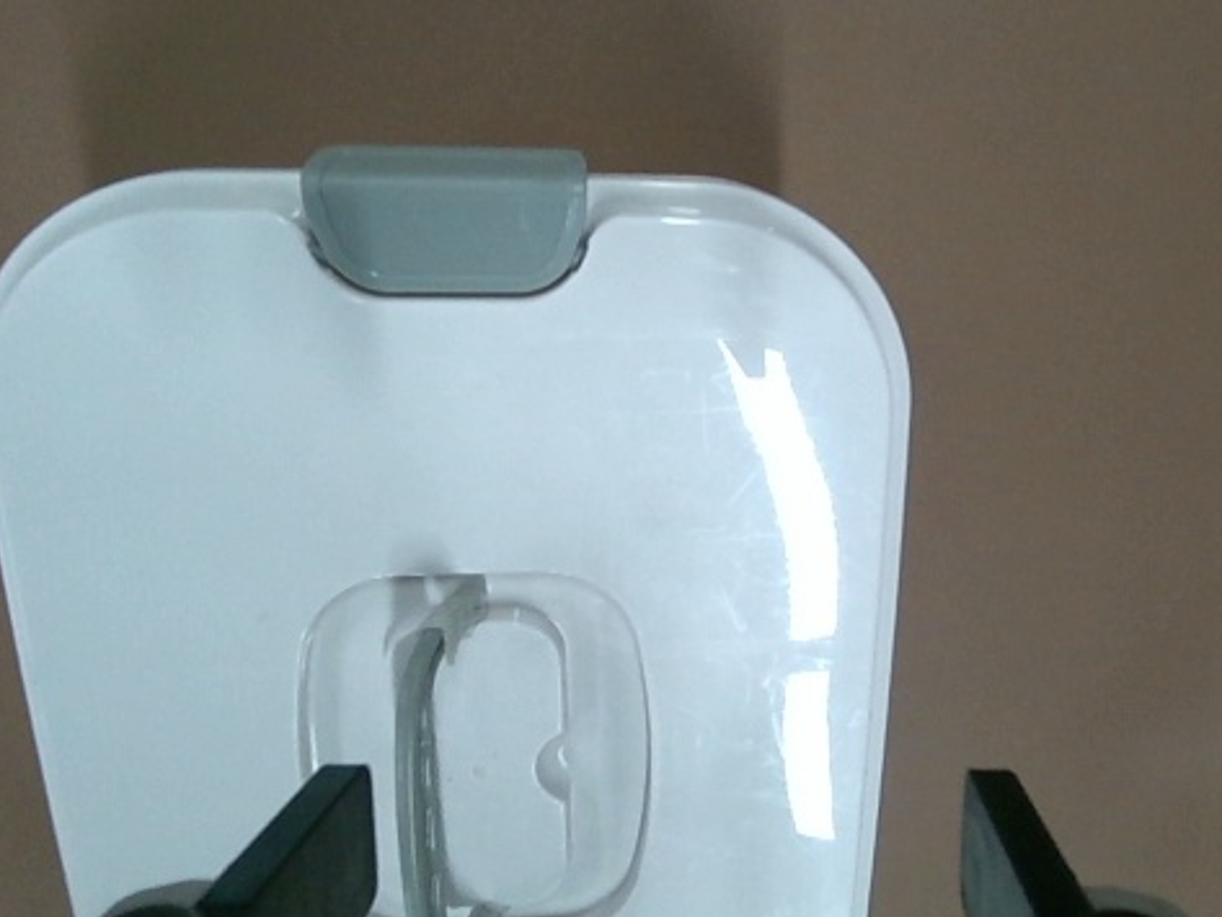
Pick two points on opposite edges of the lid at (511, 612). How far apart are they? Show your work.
Physical size ≈ 23.0 cm
Opposite edges: (11, 612), (895, 612)
Size in pixels = 895 - 11 = 884 px
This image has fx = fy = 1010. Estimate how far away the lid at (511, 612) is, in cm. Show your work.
Distance from the camera = focal length · physical size / size in pixels = 1010 · 23.0 / 884 = 26.3 cm
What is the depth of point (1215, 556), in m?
0.472
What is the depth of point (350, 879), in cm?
14.4
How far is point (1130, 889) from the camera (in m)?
0.527
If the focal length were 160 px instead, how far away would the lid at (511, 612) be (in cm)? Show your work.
Distance from the camera = focal length · physical size / size in pixels = 160 · 23.0 / 884 = 4.2 cm
